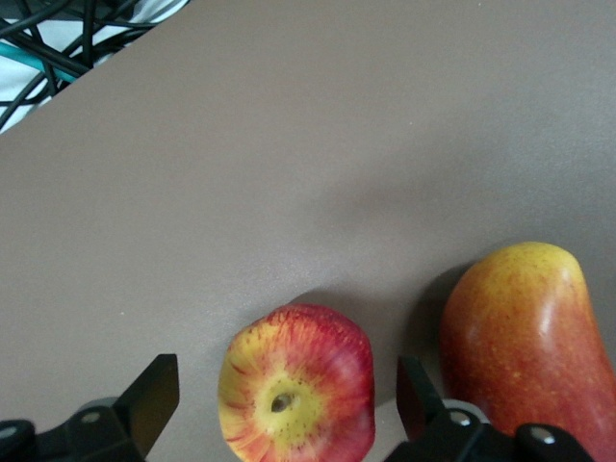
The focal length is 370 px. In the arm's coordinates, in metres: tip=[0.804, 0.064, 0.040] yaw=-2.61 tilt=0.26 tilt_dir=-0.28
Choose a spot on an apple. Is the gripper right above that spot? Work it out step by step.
Apple: pixel (295, 382)
Where the gripper would land: (287, 376)
Error right in the picture ≈ 0.008 m
Error up in the picture ≈ 0.004 m
Picture right, in the arm's axes = (cos(yaw), sin(yaw)) = (cos(-2.61), sin(-2.61)) = (-0.862, -0.507)
Picture up, in the arm's axes = (-sin(yaw), cos(yaw)) = (0.507, -0.862)
Move = error right × picture right + error up × picture up = 0.008 × (-0.862, -0.507) + 0.004 × (0.507, -0.862) = (-0.005, -0.008) m
Target = tip + move = (0.804, 0.064) + (-0.005, -0.008) = (0.799, 0.056) m
Distance to move = √((-0.005)² + (-0.008)²) = 0.009 m
Lined up (within 0.02 m)? 0.009 < 0.02, so yes
